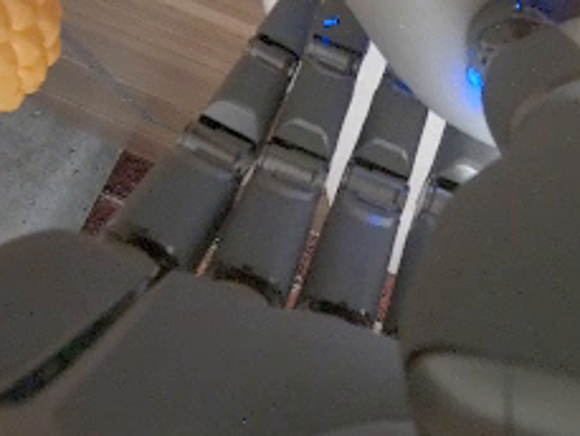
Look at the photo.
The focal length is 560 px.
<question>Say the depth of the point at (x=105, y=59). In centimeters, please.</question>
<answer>roughly 34.8 centimeters</answer>
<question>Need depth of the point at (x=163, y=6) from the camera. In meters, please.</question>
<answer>roughly 0.232 meters</answer>
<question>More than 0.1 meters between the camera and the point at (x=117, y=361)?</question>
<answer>no</answer>
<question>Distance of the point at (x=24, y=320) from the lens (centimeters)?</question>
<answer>roughly 6.9 centimeters</answer>
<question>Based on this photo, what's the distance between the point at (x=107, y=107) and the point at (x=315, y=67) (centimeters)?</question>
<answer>roughly 39.6 centimeters</answer>
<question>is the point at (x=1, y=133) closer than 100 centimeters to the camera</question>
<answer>yes</answer>
